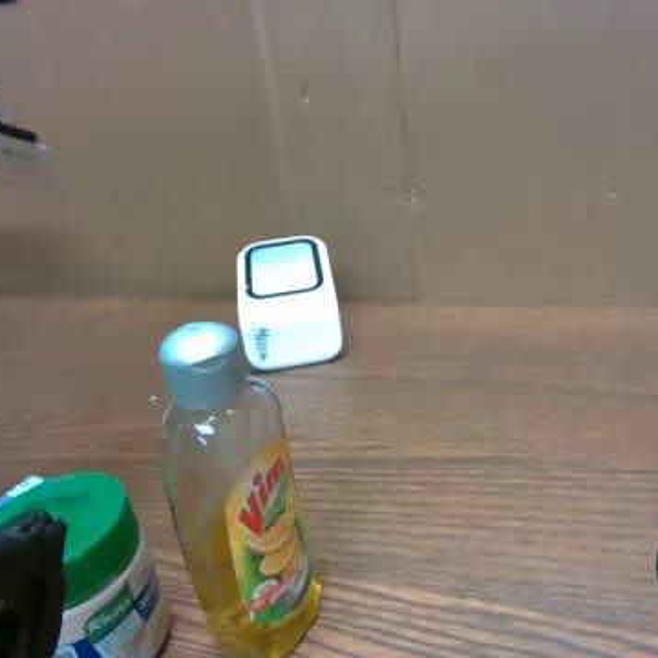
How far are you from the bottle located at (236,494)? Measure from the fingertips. The gap is 16.1 centimetres.
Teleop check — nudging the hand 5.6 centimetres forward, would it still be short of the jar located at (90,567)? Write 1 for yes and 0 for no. 1
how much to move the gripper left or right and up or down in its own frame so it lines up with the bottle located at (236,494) The gripper should go 5.8 centimetres to the left and 9.1 centimetres down.
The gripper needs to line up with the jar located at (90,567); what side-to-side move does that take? Estimate: 12.1 centimetres to the left.
